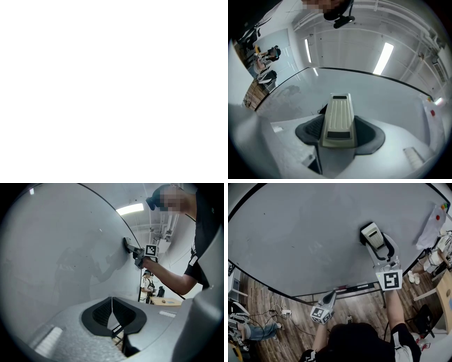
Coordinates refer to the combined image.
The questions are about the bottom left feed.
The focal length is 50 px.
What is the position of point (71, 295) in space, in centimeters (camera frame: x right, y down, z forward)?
(-12.9, 7.6, 13.8)

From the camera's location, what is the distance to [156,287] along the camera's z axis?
11.125 feet

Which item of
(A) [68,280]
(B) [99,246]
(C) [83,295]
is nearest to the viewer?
(A) [68,280]

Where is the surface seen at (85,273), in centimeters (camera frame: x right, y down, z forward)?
(-9.4, 0.5, 17.6)

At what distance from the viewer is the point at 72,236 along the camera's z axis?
134 mm

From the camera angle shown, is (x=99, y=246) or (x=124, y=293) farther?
(x=124, y=293)

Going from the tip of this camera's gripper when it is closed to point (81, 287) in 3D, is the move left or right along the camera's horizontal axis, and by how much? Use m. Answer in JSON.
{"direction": "left", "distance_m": 0.113}

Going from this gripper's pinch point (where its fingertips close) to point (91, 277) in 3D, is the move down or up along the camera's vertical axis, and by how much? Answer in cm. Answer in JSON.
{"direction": "up", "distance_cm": 3.2}

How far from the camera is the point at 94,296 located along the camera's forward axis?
19.8cm

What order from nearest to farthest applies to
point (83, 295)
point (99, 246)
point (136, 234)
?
point (83, 295), point (99, 246), point (136, 234)

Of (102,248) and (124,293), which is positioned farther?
(124,293)

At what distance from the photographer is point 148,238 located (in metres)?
2.268

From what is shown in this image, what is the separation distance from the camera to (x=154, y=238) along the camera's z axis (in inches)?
69.43

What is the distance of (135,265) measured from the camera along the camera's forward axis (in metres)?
0.522

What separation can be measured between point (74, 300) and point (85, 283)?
0.230 feet

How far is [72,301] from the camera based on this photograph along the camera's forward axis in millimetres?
136

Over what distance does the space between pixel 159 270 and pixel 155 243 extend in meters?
2.788

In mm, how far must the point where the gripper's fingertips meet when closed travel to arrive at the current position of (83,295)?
127

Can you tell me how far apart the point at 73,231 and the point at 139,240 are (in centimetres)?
349.9

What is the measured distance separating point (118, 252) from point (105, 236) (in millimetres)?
126

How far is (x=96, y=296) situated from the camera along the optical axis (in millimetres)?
201

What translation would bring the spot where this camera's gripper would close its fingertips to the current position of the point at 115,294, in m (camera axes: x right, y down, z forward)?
(0.010, 0.077, 0.177)

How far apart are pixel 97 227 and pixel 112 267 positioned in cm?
21.8

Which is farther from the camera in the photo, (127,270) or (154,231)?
(154,231)

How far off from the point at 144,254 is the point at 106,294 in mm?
283

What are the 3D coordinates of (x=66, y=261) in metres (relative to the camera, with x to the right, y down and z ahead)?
(-0.138, -0.033, 0.131)

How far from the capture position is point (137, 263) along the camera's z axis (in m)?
0.312
